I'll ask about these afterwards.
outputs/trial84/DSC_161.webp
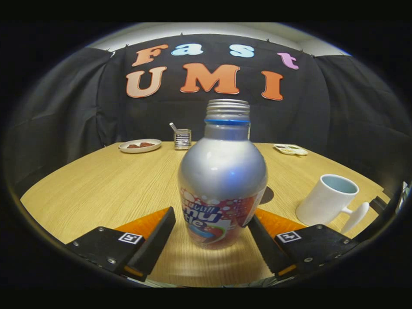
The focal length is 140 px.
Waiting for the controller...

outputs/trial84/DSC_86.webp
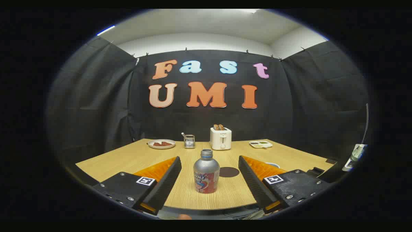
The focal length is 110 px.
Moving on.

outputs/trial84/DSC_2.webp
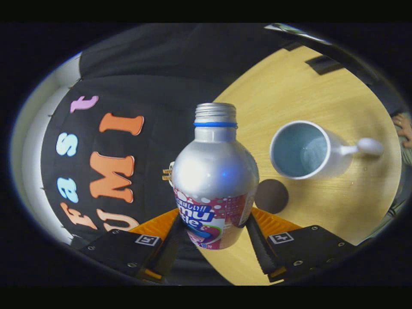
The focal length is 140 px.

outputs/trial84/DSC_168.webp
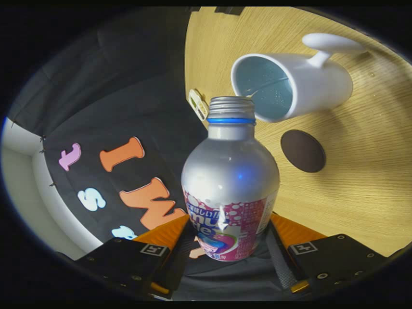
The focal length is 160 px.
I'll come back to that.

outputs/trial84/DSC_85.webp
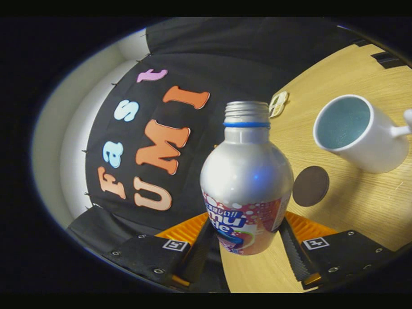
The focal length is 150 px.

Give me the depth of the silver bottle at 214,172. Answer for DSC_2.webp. 8.2 cm
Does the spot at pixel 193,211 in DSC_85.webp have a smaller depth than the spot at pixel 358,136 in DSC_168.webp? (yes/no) no
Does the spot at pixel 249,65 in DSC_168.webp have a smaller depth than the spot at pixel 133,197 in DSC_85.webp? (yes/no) yes
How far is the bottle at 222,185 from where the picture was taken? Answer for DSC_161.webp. 8.3 cm
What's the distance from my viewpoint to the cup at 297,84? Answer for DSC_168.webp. 7.0 cm
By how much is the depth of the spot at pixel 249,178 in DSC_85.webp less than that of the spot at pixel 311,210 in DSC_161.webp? 6.4 cm
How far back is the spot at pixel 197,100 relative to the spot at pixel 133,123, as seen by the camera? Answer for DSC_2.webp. 9.6 cm
